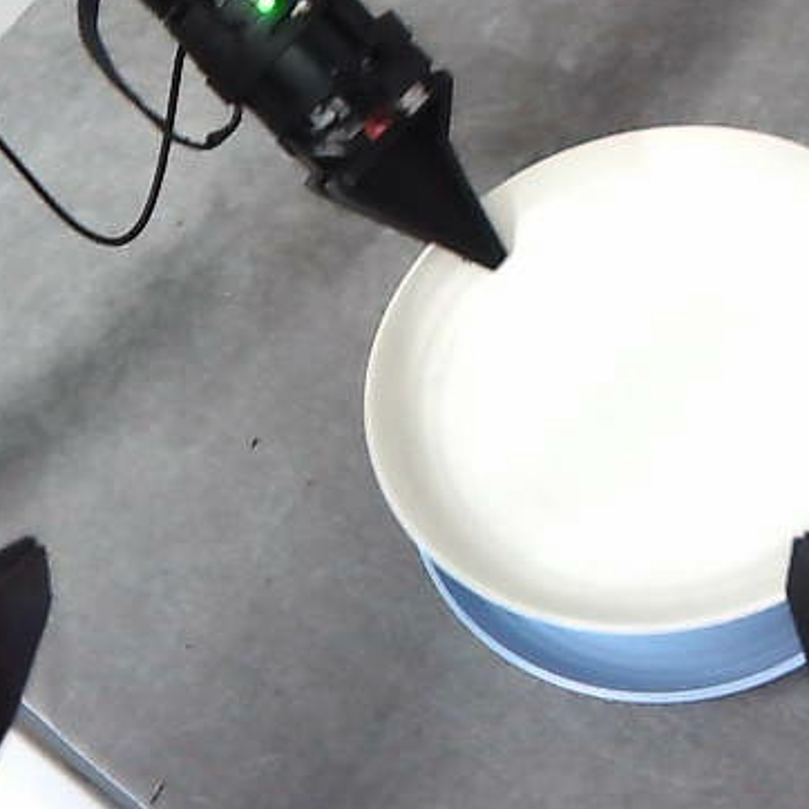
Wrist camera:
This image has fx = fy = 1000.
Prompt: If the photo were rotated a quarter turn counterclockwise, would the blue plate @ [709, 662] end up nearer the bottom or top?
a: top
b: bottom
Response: a

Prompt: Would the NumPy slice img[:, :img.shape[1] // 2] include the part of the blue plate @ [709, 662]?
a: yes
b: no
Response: b

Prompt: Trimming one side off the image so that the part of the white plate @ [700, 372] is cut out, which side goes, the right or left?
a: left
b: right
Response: b

